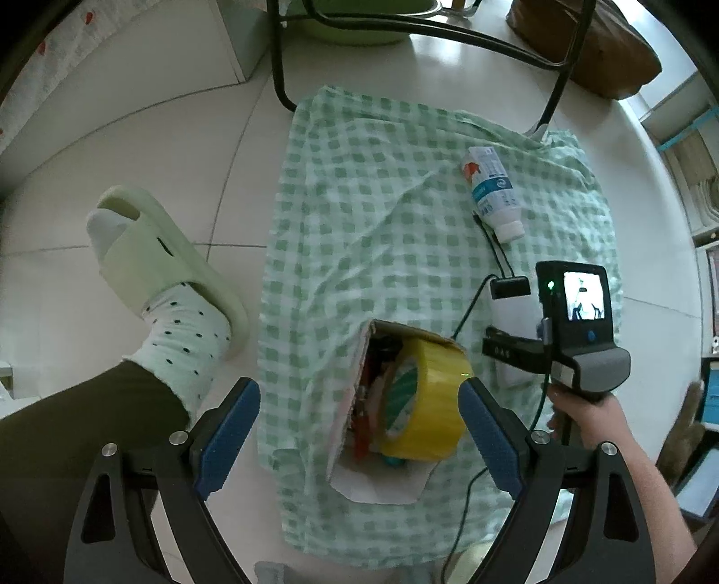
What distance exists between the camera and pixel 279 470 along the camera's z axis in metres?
0.291

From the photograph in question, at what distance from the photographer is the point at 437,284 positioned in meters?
0.340

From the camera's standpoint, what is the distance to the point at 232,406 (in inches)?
3.63

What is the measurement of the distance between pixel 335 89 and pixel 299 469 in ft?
1.763

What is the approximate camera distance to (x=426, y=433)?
0.641ft

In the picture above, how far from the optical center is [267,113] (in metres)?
0.366

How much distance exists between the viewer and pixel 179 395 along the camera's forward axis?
18.3cm

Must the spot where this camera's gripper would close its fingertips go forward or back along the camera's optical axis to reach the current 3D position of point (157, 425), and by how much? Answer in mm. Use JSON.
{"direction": "forward", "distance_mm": 24}

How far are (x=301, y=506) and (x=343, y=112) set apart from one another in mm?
571

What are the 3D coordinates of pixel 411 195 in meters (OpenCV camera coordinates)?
(0.070, -0.146, 0.347)

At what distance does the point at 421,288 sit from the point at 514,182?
0.242 meters

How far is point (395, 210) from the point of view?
34.5 cm

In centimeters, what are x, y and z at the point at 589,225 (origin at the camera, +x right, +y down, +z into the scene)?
(41.5, -14.2, 35.4)

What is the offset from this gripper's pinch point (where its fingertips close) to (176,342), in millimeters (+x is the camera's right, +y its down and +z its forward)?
(-160, -2, 73)

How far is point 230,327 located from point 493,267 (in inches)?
13.67

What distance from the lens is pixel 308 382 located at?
1.053 feet

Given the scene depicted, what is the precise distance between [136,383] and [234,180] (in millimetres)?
315

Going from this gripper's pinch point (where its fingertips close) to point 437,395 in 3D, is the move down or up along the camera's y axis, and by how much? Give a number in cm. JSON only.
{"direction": "down", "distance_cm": 3.5}

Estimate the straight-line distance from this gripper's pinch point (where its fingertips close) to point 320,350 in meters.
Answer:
0.202

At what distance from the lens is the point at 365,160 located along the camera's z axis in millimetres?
351

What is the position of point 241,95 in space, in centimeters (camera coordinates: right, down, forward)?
(-21.8, -38.8, 37.1)

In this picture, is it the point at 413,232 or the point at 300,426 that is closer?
the point at 300,426

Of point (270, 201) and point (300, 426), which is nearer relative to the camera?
point (300, 426)

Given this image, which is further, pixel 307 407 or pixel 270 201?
pixel 270 201

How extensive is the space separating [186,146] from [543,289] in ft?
1.842
